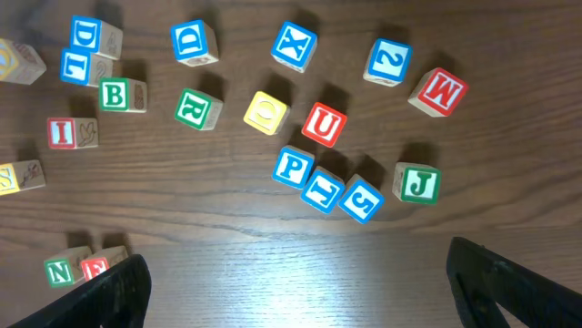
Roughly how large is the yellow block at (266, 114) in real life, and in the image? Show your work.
Physical size ≈ 3.2 cm
Edges: (249, 105), (282, 122)
Size in the image = √((282 − 249)² + (122 − 105)²) = 37 px
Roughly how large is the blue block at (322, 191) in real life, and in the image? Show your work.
Physical size ≈ 3.2 cm
Edges: (313, 206), (332, 176)
Size in the image = √((332 − 313)² + (206 − 176)²) = 36 px
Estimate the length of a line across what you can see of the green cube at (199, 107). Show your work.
Physical size ≈ 3.3 cm
Edges: (191, 127), (205, 93)
Size in the image = √((205 − 191)² + (127 − 93)²) = 37 px
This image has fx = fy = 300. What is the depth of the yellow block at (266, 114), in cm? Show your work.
Depth = focal length × physical size ÷ size in the image = 300 × 3.2 ÷ 37 = 25.9 cm
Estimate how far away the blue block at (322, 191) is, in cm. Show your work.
Depth = focal length × physical size ÷ size in the image = 300 × 3.2 ÷ 36 = 26.7 cm
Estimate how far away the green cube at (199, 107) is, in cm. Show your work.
Depth = focal length × physical size ÷ size in the image = 300 × 3.3 ÷ 37 = 26.8 cm
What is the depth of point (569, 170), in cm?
26.0
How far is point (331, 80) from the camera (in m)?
0.277
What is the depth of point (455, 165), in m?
0.272
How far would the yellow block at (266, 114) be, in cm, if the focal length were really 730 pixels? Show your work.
Depth = focal length × physical size ÷ size in the image = 730 × 3.2 ÷ 37 = 63.1 cm
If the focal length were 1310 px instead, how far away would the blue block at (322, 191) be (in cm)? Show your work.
Depth = focal length × physical size ÷ size in the image = 1310 × 3.2 ÷ 36 = 116.4 cm
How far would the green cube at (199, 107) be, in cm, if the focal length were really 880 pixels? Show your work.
Depth = focal length × physical size ÷ size in the image = 880 × 3.3 ÷ 37 = 78.5 cm
